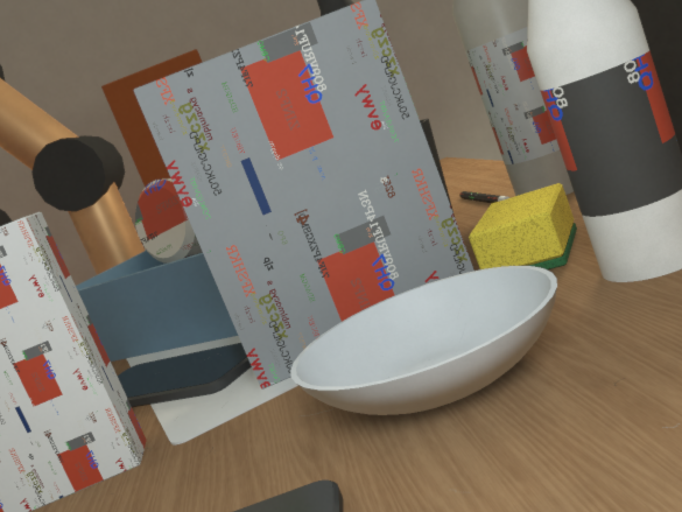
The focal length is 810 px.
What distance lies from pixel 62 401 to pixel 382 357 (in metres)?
0.183

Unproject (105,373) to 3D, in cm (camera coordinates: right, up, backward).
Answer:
(-13.8, -6.9, -47.3)

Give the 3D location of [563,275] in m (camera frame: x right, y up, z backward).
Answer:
(0.139, -0.012, -0.509)

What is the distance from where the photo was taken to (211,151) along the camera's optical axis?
49.0cm

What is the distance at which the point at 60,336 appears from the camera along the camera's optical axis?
45.1 centimetres

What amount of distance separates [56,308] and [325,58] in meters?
0.216

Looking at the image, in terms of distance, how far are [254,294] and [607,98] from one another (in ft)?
0.766

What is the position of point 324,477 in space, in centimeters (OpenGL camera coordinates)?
(-0.7, -9.9, -36.1)

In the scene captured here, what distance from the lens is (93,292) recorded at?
29.76 inches

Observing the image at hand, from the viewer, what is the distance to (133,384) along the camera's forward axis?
2.037 ft

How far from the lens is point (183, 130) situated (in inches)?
19.11

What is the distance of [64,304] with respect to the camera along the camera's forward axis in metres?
0.449

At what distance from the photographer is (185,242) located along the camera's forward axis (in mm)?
721

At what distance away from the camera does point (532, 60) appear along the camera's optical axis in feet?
1.478

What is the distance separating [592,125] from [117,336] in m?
0.498

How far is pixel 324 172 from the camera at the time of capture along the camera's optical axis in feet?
1.651
